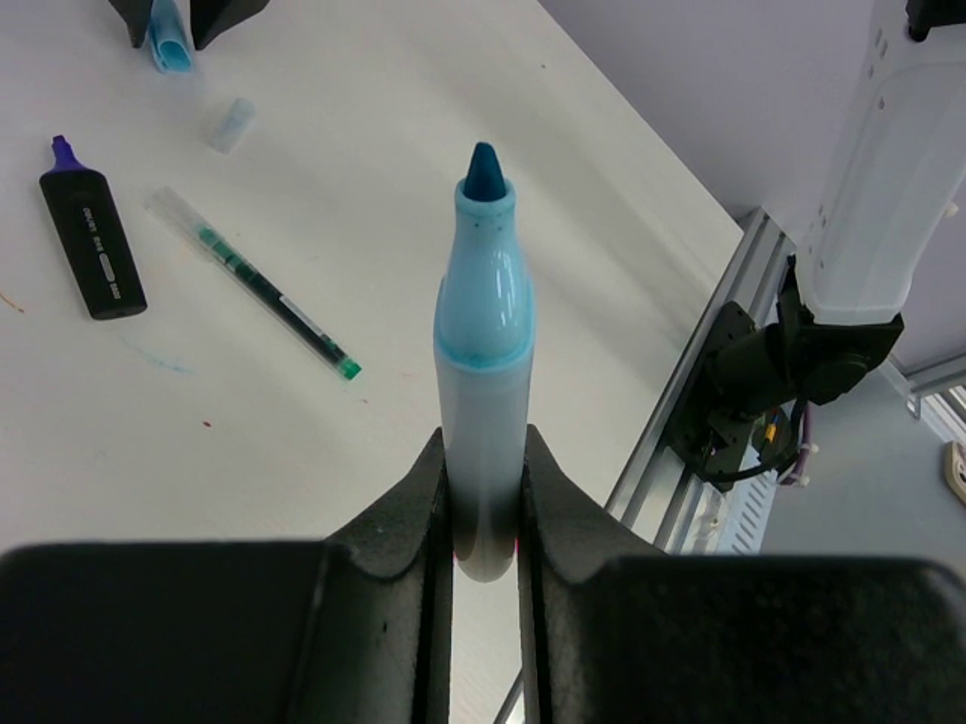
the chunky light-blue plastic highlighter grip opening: 14 mm
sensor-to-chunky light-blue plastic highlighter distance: 79 mm
